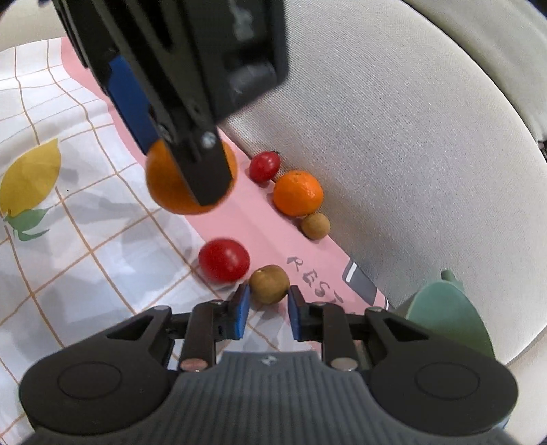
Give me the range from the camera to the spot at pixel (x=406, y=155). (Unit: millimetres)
approximately 210 mm
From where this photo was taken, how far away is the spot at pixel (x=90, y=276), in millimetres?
approximately 128 mm
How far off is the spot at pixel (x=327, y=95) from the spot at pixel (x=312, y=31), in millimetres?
approximately 82 mm
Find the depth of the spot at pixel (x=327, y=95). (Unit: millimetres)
approximately 221 mm
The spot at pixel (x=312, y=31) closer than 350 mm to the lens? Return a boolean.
true
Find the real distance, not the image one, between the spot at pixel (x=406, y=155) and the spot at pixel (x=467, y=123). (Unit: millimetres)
approximately 80 mm
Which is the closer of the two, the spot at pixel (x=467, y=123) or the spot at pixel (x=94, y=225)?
the spot at pixel (x=94, y=225)
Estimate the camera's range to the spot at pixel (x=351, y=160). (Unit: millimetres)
approximately 230 mm
